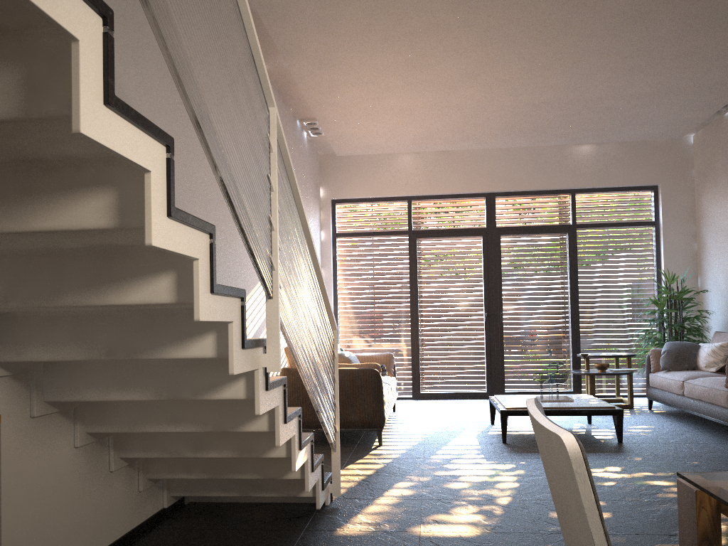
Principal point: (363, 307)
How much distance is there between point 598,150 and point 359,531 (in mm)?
7150

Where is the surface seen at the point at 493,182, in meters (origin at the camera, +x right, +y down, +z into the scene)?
(1.82, -1.75, 8.81)

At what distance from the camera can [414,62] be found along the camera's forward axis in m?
5.67

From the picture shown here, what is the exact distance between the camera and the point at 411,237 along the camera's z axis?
9.01 m

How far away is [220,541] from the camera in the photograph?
3.14 meters

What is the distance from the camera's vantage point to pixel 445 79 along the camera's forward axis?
607 centimetres

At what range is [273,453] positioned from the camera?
2935mm

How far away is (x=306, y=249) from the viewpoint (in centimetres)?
298

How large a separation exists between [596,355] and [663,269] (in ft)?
5.55

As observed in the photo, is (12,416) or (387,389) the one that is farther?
(387,389)

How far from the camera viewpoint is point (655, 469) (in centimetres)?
445

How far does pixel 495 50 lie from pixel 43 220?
4811 mm

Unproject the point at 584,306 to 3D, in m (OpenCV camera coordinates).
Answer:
(3.08, -0.01, 8.81)

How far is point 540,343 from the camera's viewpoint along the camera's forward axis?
8855 millimetres

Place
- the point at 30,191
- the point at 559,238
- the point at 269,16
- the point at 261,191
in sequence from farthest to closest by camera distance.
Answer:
the point at 559,238, the point at 269,16, the point at 261,191, the point at 30,191

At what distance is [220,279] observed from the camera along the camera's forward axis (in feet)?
15.1

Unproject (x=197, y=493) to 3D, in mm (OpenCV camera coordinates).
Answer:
(-941, 1051, 3569)

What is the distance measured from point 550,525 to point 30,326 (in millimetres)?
2622

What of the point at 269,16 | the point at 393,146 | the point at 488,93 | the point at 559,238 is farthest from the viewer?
the point at 559,238

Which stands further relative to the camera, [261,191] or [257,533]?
[257,533]

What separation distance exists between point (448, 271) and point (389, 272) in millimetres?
836

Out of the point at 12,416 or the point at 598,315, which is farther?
the point at 598,315

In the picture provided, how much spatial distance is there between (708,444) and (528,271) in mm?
4016
